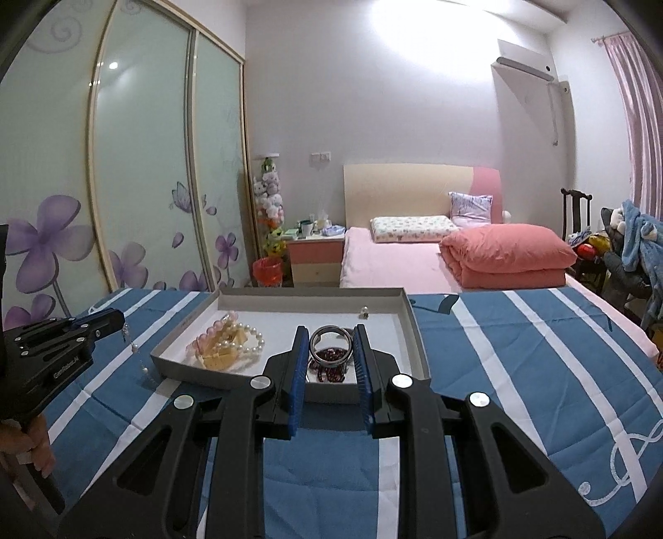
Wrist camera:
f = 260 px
How far away does the point at (506, 85) sit from the point where this was shot? Answer: 1.597 m
What's the range from the camera to the point at (159, 400)? Answer: 0.222 m
Give me the direct distance from the point at (162, 237) to the point at (506, 85). Answer: 3.198 m
What is the distance between the point at (176, 97) and the point at (462, 239), measured point to point? Answer: 1.857 m
Taking 0.38 m as the threshold, is the point at (221, 330) beyond it from the camera? Answer: No
Estimate the distance that separates the point at (539, 216) and the point at (221, 330). Answer: 2.957 m
Camera-to-point at (162, 237) range? Answer: 1.183 m
Need depth of the point at (462, 239) from the camera. Answer: 1.153 m
